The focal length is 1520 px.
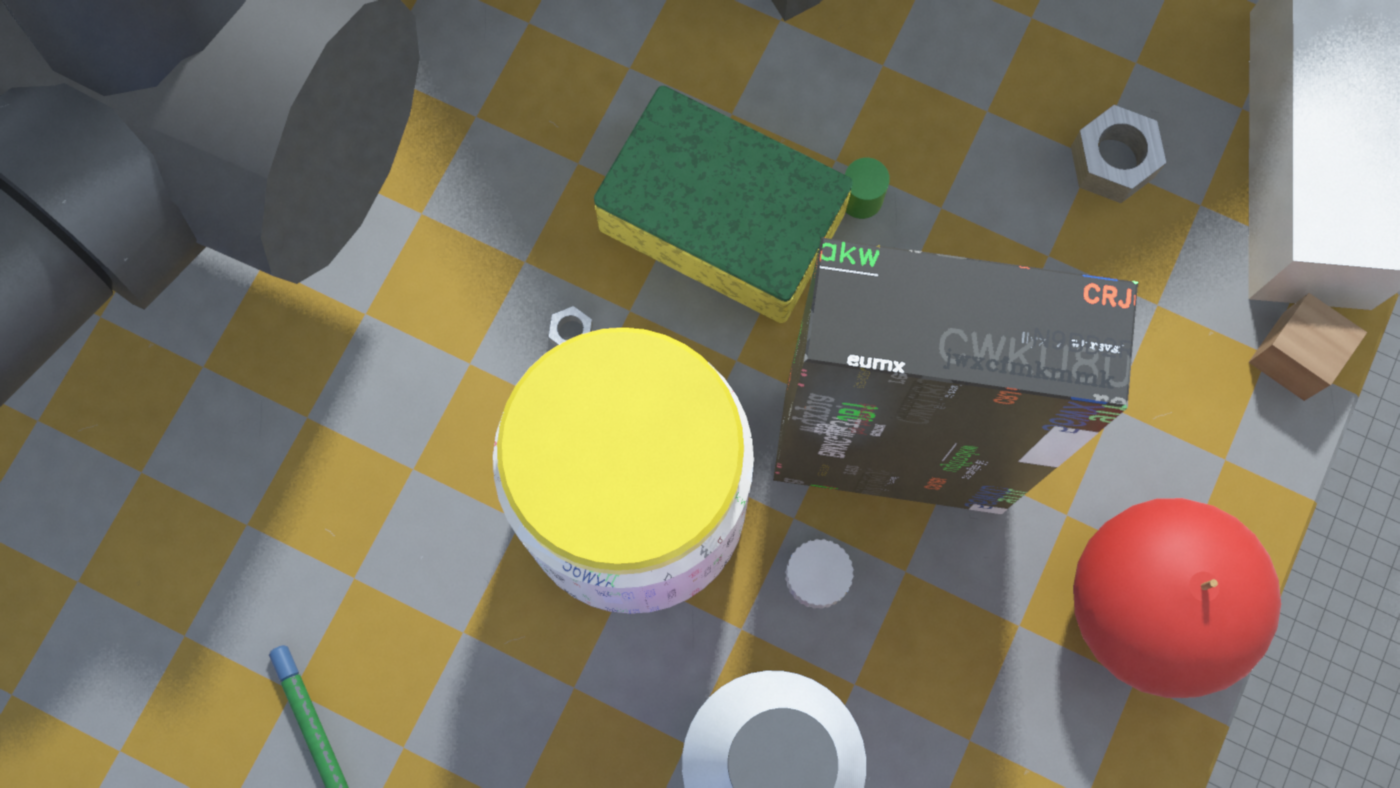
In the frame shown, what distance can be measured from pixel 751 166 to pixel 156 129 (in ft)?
0.750

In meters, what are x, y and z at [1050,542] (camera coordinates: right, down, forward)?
(0.138, 0.059, 0.599)

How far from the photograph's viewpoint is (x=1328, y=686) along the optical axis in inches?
46.82

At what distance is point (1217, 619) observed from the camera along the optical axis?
52.6 centimetres

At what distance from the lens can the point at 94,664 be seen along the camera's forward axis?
0.587m

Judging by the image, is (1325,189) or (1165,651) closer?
(1165,651)

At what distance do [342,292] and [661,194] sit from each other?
0.139m

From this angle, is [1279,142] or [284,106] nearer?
[284,106]

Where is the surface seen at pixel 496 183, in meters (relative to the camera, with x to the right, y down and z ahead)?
(-0.085, -0.088, 0.635)

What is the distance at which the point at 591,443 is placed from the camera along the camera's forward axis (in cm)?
49.5

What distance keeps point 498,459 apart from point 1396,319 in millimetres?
1005

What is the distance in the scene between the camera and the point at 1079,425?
45.0cm

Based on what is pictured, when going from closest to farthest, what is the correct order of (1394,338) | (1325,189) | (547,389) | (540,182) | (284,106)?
(284,106) < (547,389) < (1325,189) < (540,182) < (1394,338)

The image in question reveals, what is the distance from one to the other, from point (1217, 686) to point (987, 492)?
0.346ft

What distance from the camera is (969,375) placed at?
0.426 m

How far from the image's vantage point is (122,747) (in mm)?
579

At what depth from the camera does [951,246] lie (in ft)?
2.061

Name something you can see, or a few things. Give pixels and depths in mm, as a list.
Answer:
- jar (625, 468): 493 mm
- cap (866, 187): 611 mm
